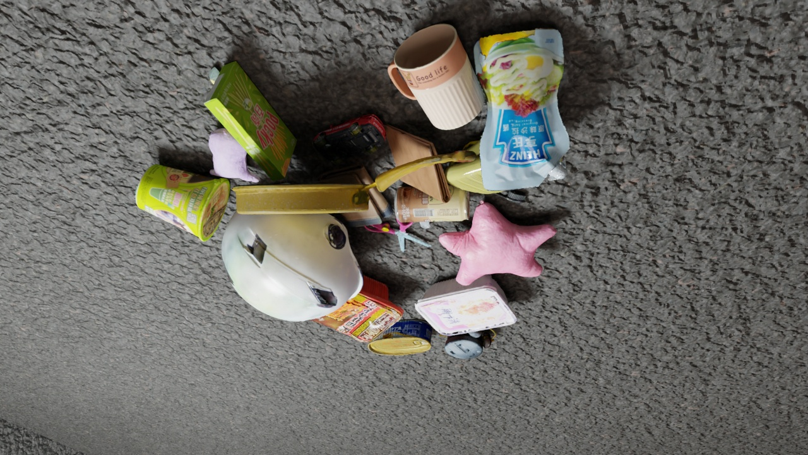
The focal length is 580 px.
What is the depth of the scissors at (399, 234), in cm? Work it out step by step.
Opposite edges: (365, 227), (431, 246)
Real span across the view ≈ 12.3 cm
Span in pixels = √((431 - 365)² + (246 - 227)²) = 69 px
Distance from the camera = focal length · real span / span in pixels = 580 · 12.3 / 69 = 103.4 cm
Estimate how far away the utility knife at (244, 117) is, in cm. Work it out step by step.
Opposite edges: (209, 73), (286, 172)
Real span across the view ≈ 18.8 cm
Span in pixels = √((286 - 209)² + (172 - 73)²) = 125 px
Distance from the camera = focal length · real span / span in pixels = 580 · 18.8 / 125 = 87.2 cm
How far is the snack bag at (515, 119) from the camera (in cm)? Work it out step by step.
Opposite edges: (517, 31), (527, 188)
Real span across the view ≈ 19.5 cm
Span in pixels = √((527 - 517)² + (188 - 31)²) = 157 px
Distance from the camera = focal length · real span / span in pixels = 580 · 19.5 / 157 = 72.0 cm
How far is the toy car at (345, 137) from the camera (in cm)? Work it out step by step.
Opposite edges: (317, 150), (383, 125)
Real span across the view ≈ 10.5 cm
Span in pixels = √((383 - 317)² + (150 - 125)²) = 71 px
Distance from the camera = focal length · real span / span in pixels = 580 · 10.5 / 71 = 85.8 cm
